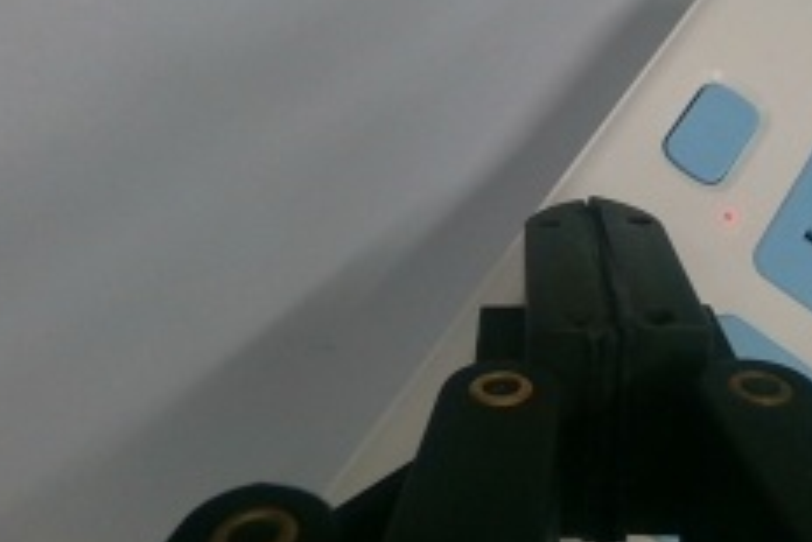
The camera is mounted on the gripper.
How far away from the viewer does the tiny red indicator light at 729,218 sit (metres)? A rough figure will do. 0.12
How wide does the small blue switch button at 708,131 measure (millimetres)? 11
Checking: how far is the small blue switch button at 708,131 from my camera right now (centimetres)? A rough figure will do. 13
